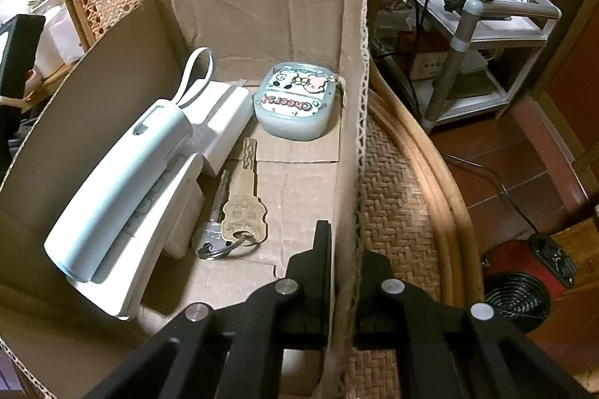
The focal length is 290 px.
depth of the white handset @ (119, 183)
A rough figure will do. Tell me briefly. The camera is 113 mm from the white handset @ (119, 183).
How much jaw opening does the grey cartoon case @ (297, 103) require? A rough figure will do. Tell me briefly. 60 mm
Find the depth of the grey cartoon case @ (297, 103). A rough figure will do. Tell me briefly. 195 mm from the camera.
